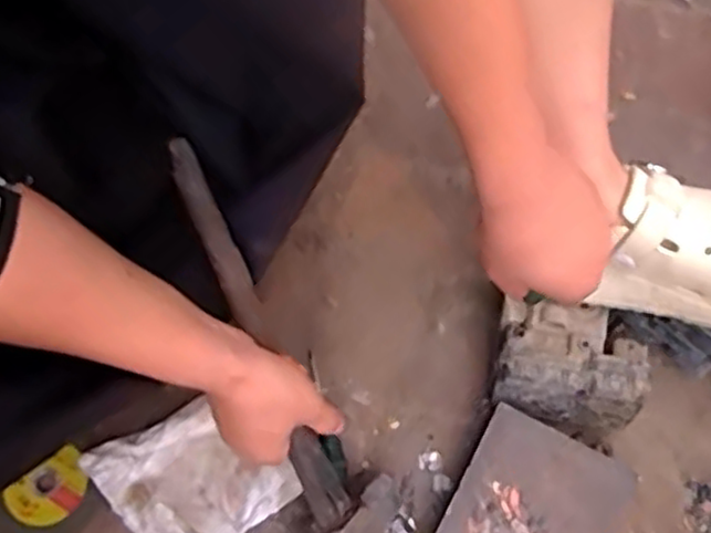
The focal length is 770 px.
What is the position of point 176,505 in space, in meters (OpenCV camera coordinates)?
(-0.144, 0.194, 0.642)

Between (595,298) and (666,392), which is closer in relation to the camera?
(595,298)

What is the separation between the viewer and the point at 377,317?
2.269ft

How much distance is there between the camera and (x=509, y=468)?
58.6 cm

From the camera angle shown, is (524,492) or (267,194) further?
(524,492)

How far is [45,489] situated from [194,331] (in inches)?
11.50

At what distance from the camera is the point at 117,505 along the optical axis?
641 mm

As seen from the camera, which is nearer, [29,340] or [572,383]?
[29,340]

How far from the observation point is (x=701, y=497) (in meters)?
0.625

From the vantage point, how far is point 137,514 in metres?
0.635

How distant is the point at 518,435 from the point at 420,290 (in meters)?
0.164

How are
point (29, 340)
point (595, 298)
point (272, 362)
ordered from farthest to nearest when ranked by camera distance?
point (595, 298), point (272, 362), point (29, 340)

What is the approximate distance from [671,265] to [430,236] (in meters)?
0.251

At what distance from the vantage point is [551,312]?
589 mm

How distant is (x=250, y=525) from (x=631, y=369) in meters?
0.329

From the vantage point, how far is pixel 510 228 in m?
0.398

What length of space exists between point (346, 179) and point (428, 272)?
0.413ft

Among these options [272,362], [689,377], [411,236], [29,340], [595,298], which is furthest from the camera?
[411,236]

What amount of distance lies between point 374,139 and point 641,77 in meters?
0.282

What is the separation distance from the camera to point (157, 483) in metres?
0.649

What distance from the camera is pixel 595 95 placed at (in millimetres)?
481

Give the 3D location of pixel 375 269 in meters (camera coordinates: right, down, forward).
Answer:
(0.019, 0.002, 0.703)

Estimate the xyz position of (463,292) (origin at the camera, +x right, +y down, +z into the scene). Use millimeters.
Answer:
(99, 23, 693)
